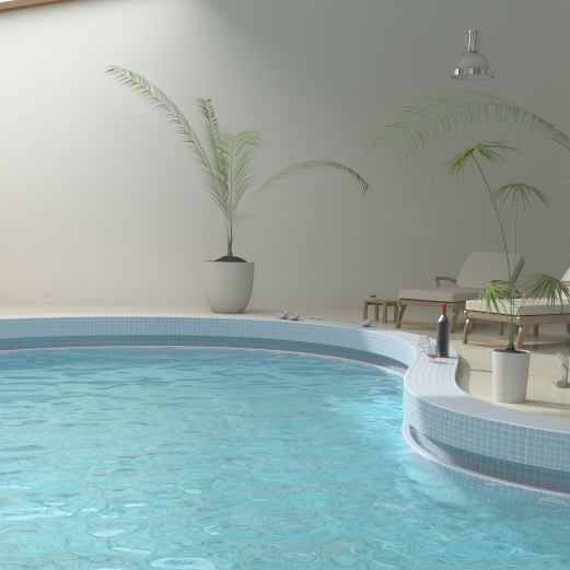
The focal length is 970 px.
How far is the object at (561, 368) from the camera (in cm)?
707.8
